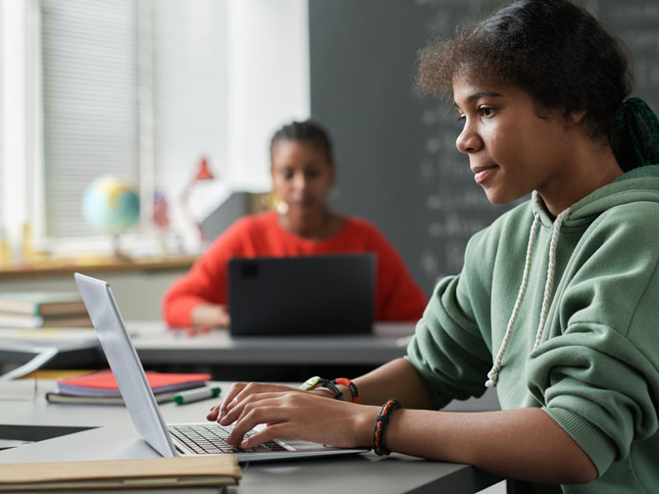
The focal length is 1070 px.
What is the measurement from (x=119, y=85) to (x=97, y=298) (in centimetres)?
391

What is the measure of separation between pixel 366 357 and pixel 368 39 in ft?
6.06

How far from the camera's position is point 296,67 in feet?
18.4

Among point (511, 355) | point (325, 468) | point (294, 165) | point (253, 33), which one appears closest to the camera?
point (325, 468)

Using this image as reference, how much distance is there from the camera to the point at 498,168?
1268 millimetres

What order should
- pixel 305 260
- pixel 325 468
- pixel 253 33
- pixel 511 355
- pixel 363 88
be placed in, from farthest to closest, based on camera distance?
pixel 253 33, pixel 363 88, pixel 305 260, pixel 511 355, pixel 325 468

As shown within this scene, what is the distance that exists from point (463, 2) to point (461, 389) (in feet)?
8.15

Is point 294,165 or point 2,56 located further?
point 2,56

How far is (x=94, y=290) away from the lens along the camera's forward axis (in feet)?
3.84

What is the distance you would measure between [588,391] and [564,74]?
0.38 metres

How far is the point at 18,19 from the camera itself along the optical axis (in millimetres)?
4324

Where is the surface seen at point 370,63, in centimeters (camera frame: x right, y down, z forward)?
(15, -67, 389)

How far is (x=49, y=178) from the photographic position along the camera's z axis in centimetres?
449

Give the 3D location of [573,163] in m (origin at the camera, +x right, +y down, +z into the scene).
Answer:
(0.30, -0.10, 1.30)

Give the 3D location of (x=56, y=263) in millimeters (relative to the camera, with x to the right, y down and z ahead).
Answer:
(-1013, 60, 4024)

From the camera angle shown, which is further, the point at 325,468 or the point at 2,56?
the point at 2,56

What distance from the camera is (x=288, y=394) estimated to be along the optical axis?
1.22 m

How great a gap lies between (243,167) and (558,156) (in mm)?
4405

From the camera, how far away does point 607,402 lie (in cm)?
105

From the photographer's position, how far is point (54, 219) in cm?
453

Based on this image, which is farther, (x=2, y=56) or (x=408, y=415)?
(x=2, y=56)

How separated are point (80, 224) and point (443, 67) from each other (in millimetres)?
3521

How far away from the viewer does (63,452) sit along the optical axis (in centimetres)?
126
